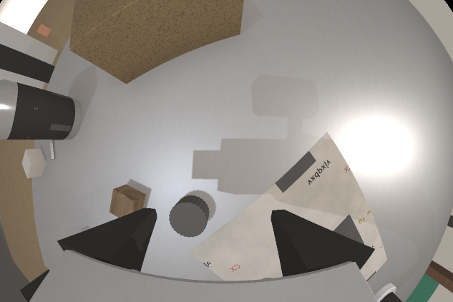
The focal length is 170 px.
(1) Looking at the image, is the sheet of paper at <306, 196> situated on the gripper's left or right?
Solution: Right
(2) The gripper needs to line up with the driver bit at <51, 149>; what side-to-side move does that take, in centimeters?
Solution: 26.0 cm to the left
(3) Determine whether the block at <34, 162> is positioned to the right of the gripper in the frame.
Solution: No
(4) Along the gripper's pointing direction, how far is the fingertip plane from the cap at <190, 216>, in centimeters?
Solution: 5.0 cm
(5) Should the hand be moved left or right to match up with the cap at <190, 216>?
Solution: Left
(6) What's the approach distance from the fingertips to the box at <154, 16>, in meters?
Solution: 0.053 m
